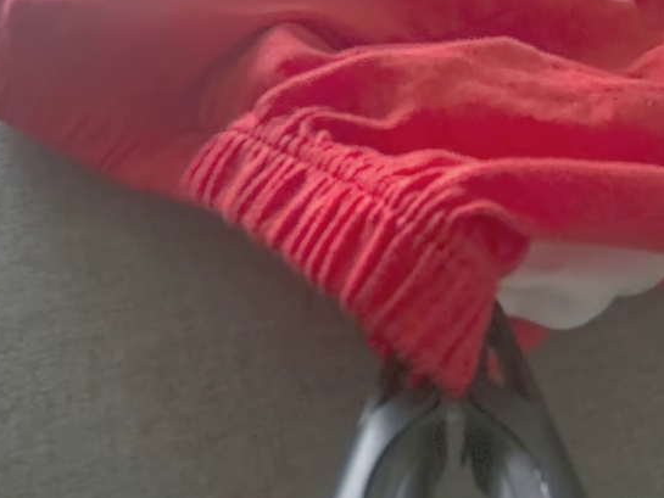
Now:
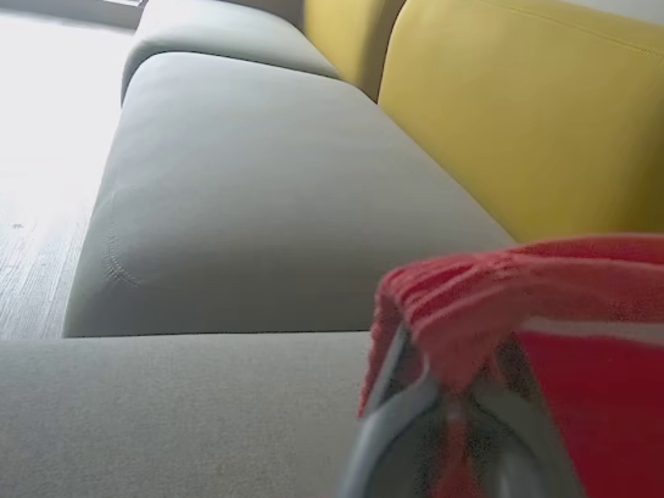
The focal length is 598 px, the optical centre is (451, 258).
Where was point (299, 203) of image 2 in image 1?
out of view
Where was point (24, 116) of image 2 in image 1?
out of view
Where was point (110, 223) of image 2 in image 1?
out of view
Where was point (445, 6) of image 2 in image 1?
out of view
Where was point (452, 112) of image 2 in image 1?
out of view
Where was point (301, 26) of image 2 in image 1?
out of view
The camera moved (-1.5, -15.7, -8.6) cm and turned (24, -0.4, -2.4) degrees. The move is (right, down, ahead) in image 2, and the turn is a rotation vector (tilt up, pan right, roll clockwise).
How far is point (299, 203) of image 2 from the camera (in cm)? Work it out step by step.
Same point in image 1: out of view, so can't triangulate
Estimated depth ~ 75.6 cm
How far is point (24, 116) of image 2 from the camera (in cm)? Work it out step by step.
Same point in image 1: out of view, so can't triangulate
Estimated depth ~ 178.5 cm
